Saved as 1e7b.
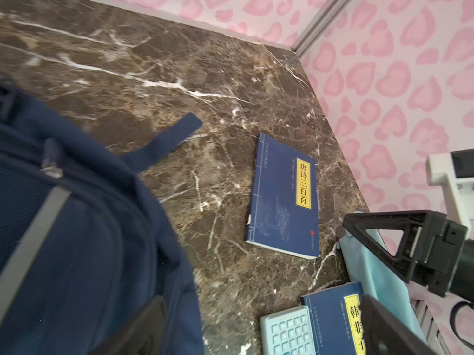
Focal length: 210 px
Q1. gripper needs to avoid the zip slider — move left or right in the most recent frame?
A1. right

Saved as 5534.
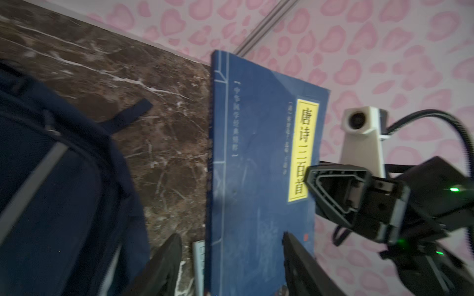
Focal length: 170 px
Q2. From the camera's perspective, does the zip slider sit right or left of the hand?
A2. left

